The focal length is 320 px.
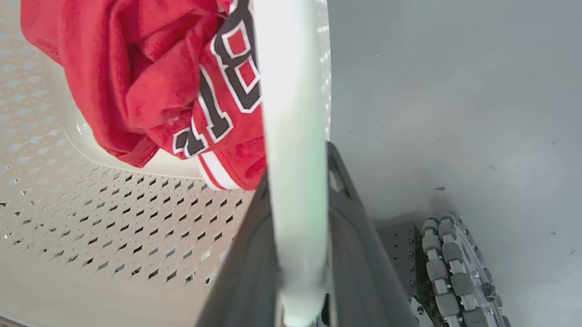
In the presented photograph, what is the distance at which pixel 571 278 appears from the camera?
0.52 meters

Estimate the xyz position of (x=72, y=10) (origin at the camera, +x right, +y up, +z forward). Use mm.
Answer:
(-108, 75, 152)

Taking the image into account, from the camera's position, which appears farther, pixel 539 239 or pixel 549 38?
pixel 539 239

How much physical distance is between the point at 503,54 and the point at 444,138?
0.447ft

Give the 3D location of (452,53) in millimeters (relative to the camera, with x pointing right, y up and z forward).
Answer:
(212, 144, 406)

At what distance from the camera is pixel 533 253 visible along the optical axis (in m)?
0.52

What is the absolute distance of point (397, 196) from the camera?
53.7 centimetres

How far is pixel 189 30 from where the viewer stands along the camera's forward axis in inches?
6.08

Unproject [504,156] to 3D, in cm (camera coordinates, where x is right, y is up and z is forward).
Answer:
(30.9, 1.0, 45.8)

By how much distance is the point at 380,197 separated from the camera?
0.55 meters

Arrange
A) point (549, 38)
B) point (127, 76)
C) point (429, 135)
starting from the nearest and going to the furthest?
point (127, 76)
point (549, 38)
point (429, 135)

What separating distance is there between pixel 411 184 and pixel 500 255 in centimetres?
19.5

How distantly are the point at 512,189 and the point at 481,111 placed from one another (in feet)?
0.45

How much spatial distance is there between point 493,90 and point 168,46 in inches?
16.75

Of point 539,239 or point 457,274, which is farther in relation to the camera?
point 539,239

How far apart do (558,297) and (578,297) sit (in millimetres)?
30

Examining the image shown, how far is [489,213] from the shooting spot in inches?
19.98

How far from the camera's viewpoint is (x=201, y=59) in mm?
161

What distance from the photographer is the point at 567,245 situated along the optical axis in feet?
1.62

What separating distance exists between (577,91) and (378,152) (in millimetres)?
270

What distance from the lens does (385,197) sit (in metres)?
0.55

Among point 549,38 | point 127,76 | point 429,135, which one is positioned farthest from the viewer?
point 429,135

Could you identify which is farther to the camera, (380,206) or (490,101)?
(380,206)
